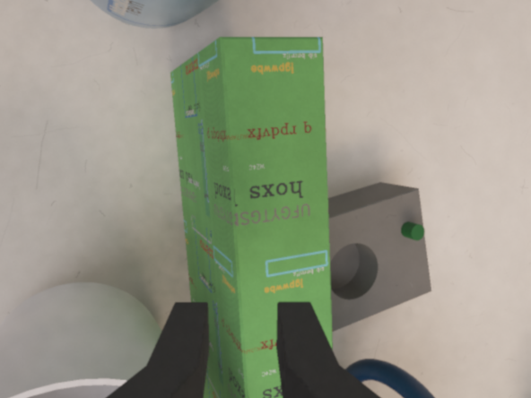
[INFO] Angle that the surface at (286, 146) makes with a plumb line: 90 deg
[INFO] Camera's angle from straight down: 24 deg
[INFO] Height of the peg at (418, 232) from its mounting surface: 0.3 in
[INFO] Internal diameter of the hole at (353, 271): 1.1 in
